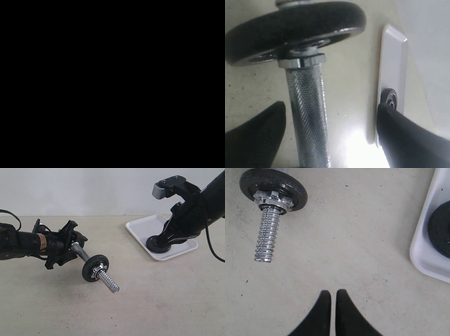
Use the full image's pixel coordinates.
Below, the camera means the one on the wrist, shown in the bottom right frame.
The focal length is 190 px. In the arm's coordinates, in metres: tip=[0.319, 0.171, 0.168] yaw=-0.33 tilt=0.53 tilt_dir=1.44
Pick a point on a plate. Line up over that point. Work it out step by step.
Plate: at (447, 229)
Where the gripper would land: (344, 291)
Error right in the picture ≈ 0.146 m
Error up in the picture ≈ 0.092 m
Picture right, in the arm's axes = (cos(yaw), sin(yaw)) = (cos(-0.33), sin(-0.33)) = (0.946, -0.324)
Picture up, in the arm's axes = (-sin(yaw), cos(yaw)) = (0.324, 0.946)
Move = error right · picture right + error up · picture up = 0.146 · (0.946, -0.324) + 0.092 · (0.324, 0.946) = (0.168, 0.040) m
Goal = tip + move = (0.319, 0.171) + (0.168, 0.040) = (0.487, 0.211) m
Distance to move = √(0.168² + 0.040²) = 0.173 m
Lined up before moving (within 0.02 m)? 0.173 ≥ 0.02, so no
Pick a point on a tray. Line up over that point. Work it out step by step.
Tray: at (423, 256)
Where the gripper would land: (344, 291)
Error right in the picture ≈ 0.115 m
Error up in the picture ≈ 0.055 m
Picture right, in the arm's axes = (cos(yaw), sin(yaw)) = (cos(-0.33), sin(-0.33)) = (0.946, -0.324)
Picture up, in the arm's axes = (-sin(yaw), cos(yaw)) = (0.324, 0.946)
Move = error right · picture right + error up · picture up = 0.115 · (0.946, -0.324) + 0.055 · (0.324, 0.946) = (0.127, 0.015) m
Goal = tip + move = (0.319, 0.171) + (0.127, 0.015) = (0.446, 0.186) m
Distance to move = √(0.127² + 0.015²) = 0.128 m
Lined up before moving (within 0.02 m)? 0.128 ≥ 0.02, so no
